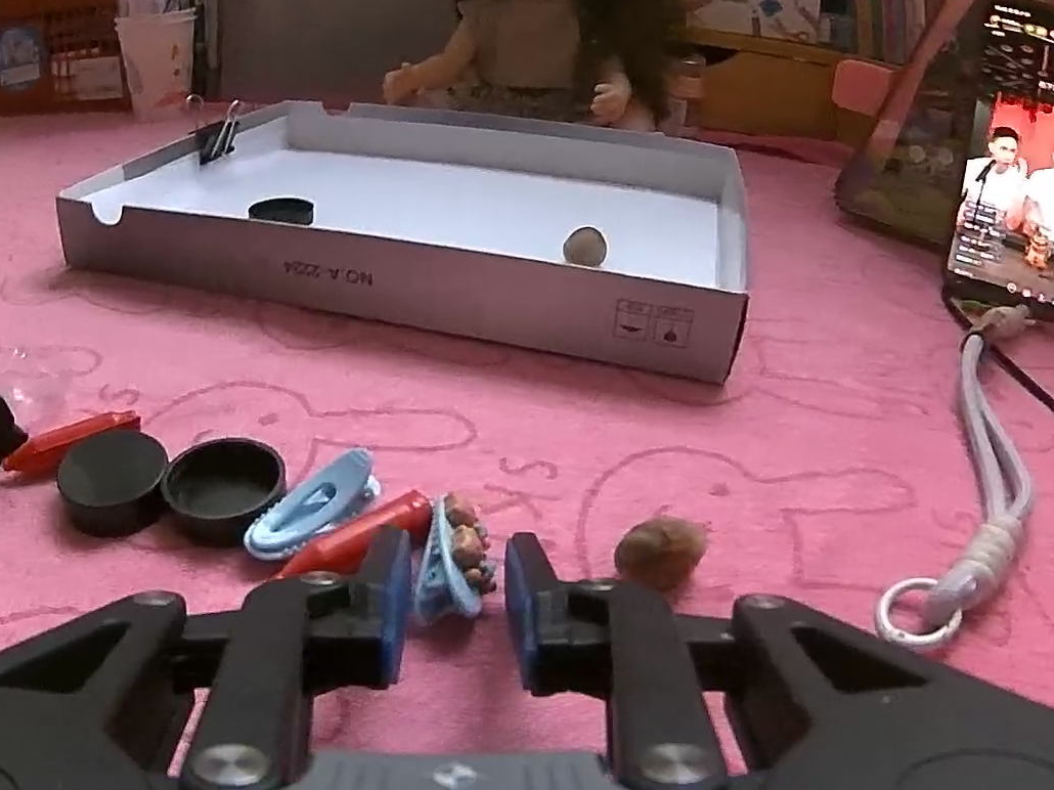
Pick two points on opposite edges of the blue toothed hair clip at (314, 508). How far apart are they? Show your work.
Physical size: about 3.8 cm
Endpoints: (251, 554), (372, 468)
Apparent size = sqrt((372 - 251)^2 + (554 - 468)^2) = 148 px
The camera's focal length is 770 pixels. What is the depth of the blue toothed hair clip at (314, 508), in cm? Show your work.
Depth = focal length * physical size / apparent size = 770 * 3.8 / 148 = 19.8 cm
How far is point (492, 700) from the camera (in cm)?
15.1
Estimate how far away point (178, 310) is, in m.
0.30
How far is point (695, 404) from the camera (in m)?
0.25
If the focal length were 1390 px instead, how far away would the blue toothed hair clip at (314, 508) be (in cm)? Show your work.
Depth = focal length * physical size / apparent size = 1390 * 3.8 / 148 = 35.7 cm
